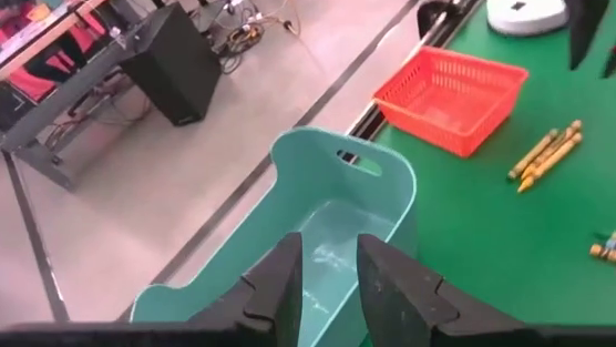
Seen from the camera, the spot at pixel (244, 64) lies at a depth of 108 in.
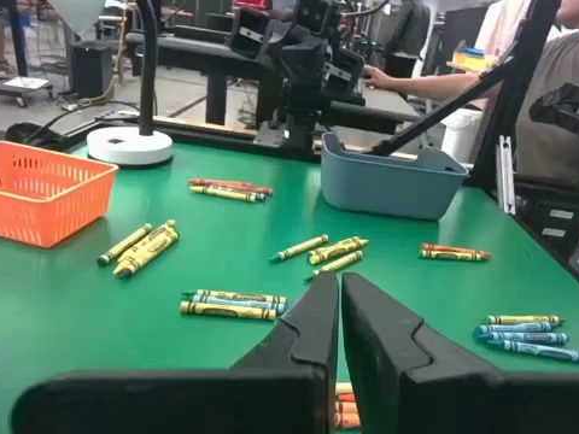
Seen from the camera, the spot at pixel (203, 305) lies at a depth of 13 in.
